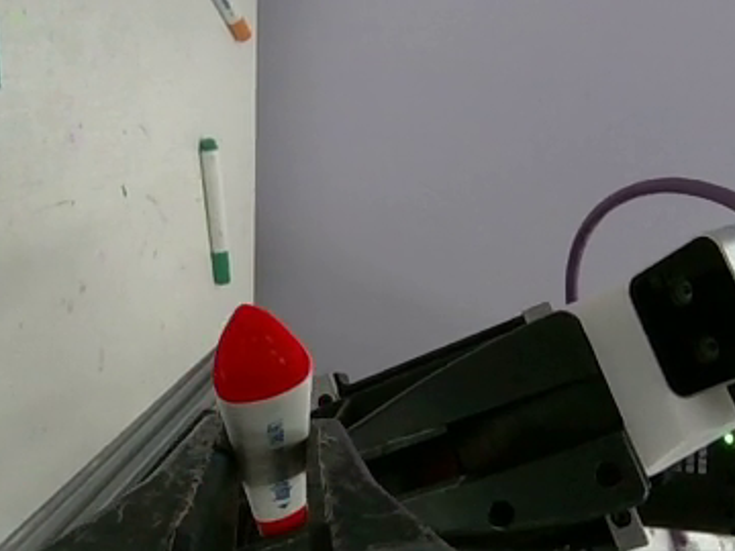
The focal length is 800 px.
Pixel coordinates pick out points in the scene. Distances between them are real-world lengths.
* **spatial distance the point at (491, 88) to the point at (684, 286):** 0.541 meters.
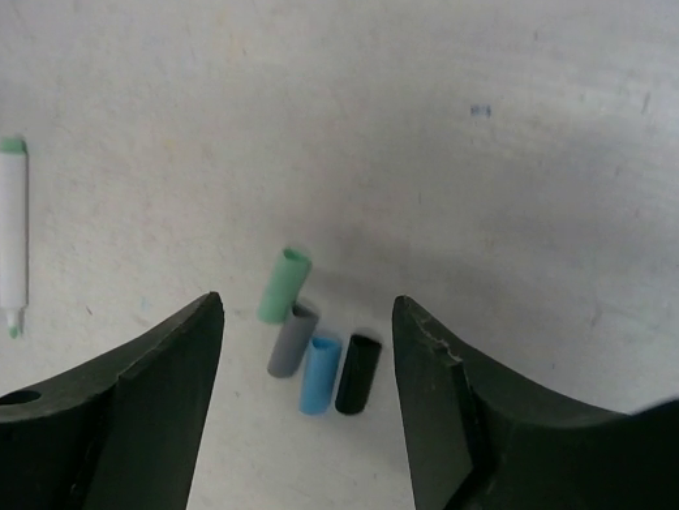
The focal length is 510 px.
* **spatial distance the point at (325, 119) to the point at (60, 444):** 0.155 meters.
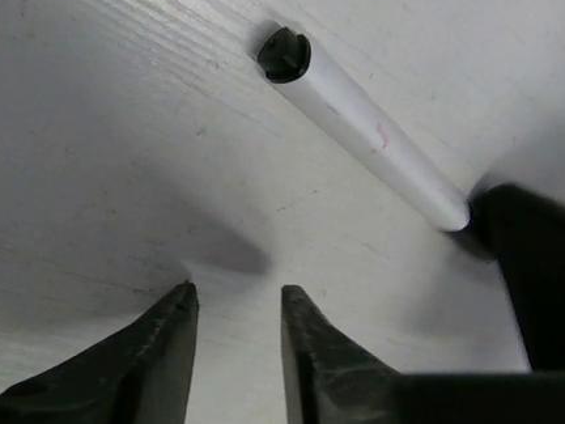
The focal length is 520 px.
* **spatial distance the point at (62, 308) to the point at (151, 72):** 0.066 meters.
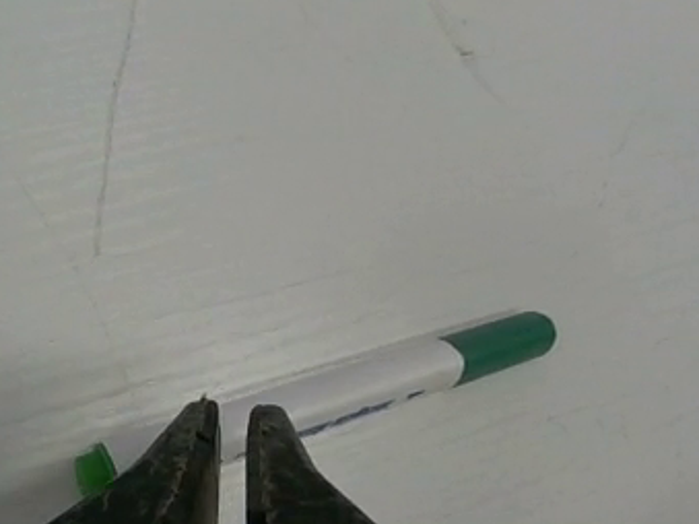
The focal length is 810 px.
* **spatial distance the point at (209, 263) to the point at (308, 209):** 0.030 meters.
